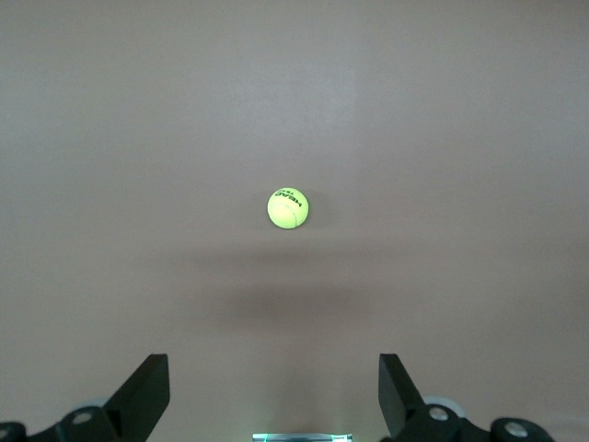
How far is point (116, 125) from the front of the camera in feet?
1.939

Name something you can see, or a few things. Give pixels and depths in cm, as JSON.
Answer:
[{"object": "ball", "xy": [287, 208], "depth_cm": 56.0}]

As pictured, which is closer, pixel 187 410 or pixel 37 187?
pixel 37 187

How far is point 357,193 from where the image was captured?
610 mm

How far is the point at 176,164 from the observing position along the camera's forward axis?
60.2 centimetres

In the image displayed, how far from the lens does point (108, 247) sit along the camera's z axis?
62.8 centimetres

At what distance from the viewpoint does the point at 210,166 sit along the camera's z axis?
0.603 metres

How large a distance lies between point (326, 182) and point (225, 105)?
0.209 metres

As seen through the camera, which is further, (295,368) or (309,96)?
(295,368)

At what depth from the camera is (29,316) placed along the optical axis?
651mm

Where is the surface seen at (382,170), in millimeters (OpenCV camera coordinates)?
(144, -92, 603)

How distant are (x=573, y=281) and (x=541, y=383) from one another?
0.674 feet

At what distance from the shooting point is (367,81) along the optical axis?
57.7 cm

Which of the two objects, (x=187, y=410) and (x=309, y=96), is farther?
(x=187, y=410)

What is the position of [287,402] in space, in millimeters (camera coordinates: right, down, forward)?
(-19, 341, 681)

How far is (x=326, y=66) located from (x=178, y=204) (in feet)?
1.107

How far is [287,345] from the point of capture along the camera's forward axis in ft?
2.163

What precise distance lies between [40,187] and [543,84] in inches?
33.93
